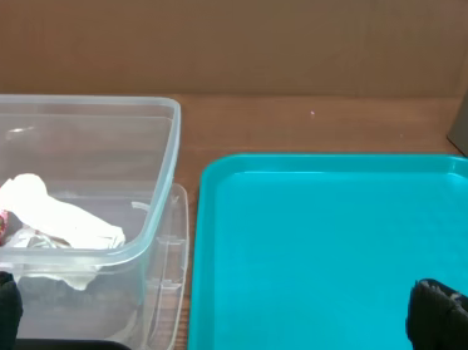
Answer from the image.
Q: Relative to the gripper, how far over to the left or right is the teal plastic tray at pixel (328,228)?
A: Right by 100 millimeters
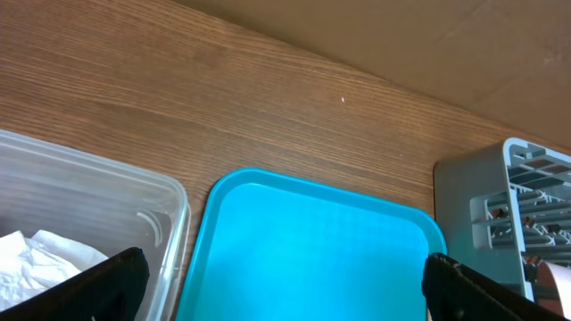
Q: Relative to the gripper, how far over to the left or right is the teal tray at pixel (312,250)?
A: Right by 31 millimeters
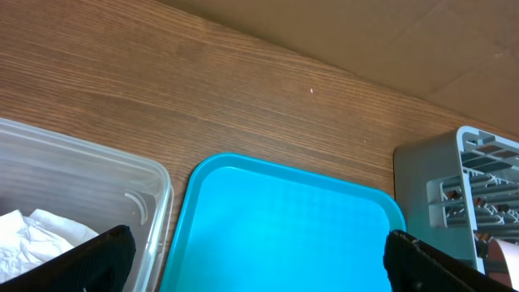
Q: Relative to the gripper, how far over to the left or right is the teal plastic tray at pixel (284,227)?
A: Right by 31 millimeters
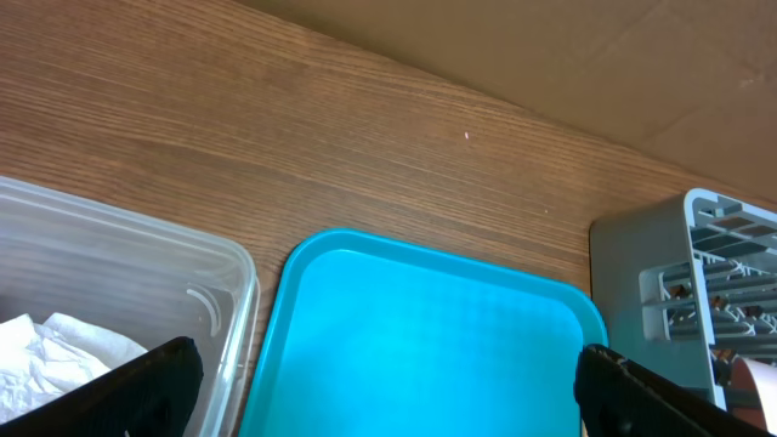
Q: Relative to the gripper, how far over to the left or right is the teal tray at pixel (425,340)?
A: Right by 31 millimeters
